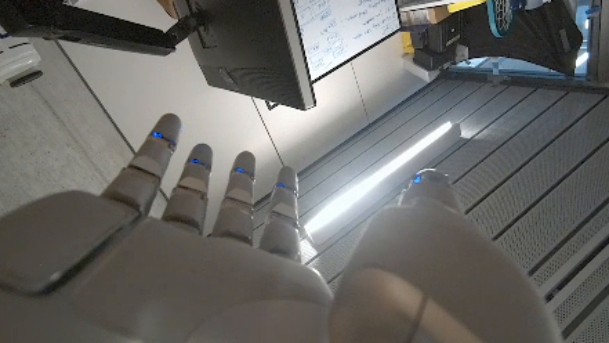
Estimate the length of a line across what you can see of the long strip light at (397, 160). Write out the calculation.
Physical span ≈ 115.4 cm
Opposite edges: (307, 229), (450, 122)
Apparent span = √((450 - 307)² + (229 - 122)²) = 179 px
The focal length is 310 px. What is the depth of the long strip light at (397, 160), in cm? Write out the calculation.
Distance from the camera = focal length · physical span / apparent span = 310 · 115.4 / 179 = 199.9 cm
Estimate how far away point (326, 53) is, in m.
2.100
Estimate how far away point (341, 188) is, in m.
2.202
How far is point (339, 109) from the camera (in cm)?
255.3
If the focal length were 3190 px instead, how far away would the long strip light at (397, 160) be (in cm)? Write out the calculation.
Distance from the camera = focal length · physical span / apparent span = 3190 · 115.4 / 179 = 2056.6 cm
